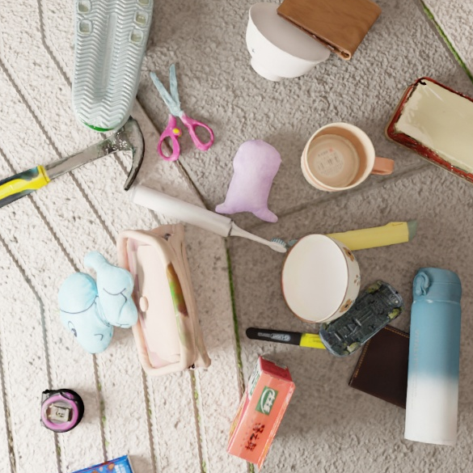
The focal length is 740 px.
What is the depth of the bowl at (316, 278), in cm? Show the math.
Opposite edges: (320, 234), (320, 323)
Physical span ≈ 11.6 cm
Apparent span = 323 − 234 = 89 px
Distance from the camera = focal length × physical span ÷ apparent span = 740 × 11.6 ÷ 89 = 96.4 cm
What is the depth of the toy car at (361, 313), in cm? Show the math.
Opposite edges: (325, 348), (396, 290)
Physical span ≈ 12.1 cm
Apparent span = √((396 − 325)² + (348 − 290)²) = 92 px
Distance from the camera = focal length × physical span ÷ apparent span = 740 × 12.1 ÷ 92 = 97.3 cm
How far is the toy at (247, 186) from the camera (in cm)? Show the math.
Opposite edges: (260, 140), (260, 219)
Physical span ≈ 10.6 cm
Apparent span = 219 − 140 = 79 px
Distance from the camera = focal length × physical span ÷ apparent span = 740 × 10.6 ÷ 79 = 99.3 cm
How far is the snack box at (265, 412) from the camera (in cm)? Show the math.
Opposite edges: (279, 365), (241, 458)
Physical span ≈ 12.8 cm
Apparent span = √((279 − 241)² + (458 − 365)²) = 100 px
Distance from the camera = focal length × physical span ÷ apparent span = 740 × 12.8 ÷ 100 = 94.7 cm
